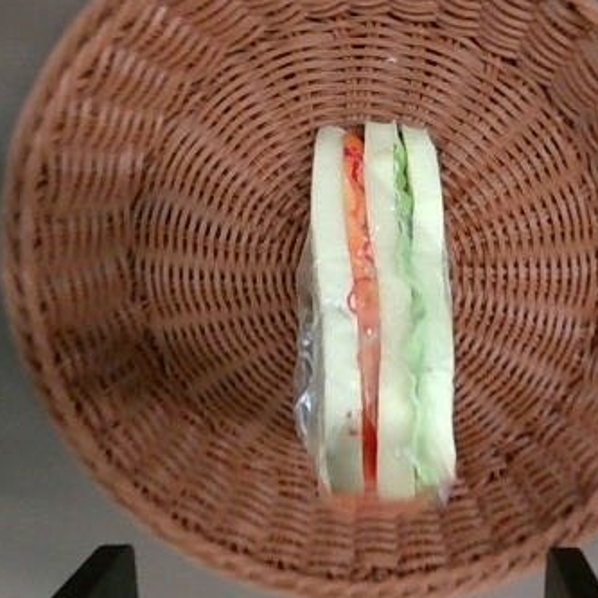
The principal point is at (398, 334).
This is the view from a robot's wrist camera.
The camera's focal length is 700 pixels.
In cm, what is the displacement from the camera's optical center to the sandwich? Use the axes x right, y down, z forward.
[-0.6, 3.3, 22.9]
